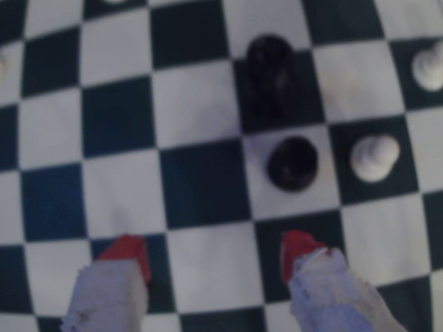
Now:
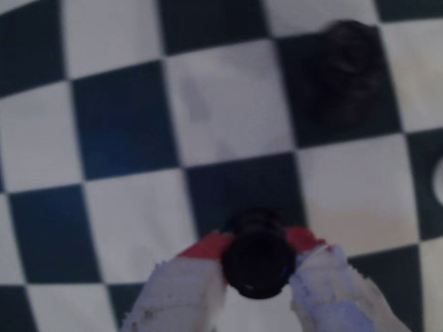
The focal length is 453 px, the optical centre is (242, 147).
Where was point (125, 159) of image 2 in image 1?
[116, 143]
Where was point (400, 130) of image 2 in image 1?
[323, 121]
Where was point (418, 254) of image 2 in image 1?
[340, 218]
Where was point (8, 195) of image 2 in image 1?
[20, 172]
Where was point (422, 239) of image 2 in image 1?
[342, 204]
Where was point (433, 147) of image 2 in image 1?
[351, 135]
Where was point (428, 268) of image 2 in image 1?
[354, 232]
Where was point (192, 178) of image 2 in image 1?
[164, 157]
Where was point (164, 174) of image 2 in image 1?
[144, 154]
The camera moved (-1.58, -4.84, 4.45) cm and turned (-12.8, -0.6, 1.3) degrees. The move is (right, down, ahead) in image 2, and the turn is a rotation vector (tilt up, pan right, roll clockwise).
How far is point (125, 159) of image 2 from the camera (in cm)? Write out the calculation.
Same point in image 1: (116, 143)
Lens distortion: too large to triangulate
Depth ≈ 14.9 cm
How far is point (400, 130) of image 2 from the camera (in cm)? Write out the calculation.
Same point in image 1: (323, 121)
Lens distortion: too large to triangulate
Depth ≈ 14.1 cm
